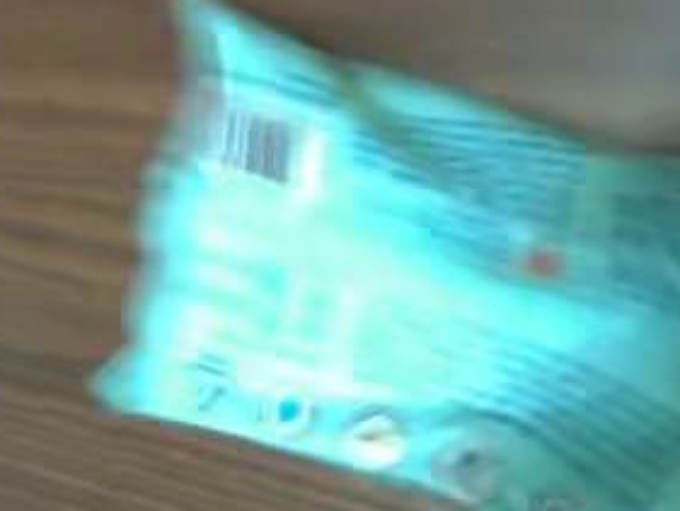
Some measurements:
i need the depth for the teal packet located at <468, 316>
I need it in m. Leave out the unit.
0.153
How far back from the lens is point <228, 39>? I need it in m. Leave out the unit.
0.171
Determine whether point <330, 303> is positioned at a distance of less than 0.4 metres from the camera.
Yes
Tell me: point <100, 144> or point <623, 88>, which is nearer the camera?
point <623, 88>
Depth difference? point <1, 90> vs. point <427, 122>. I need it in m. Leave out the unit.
0.053
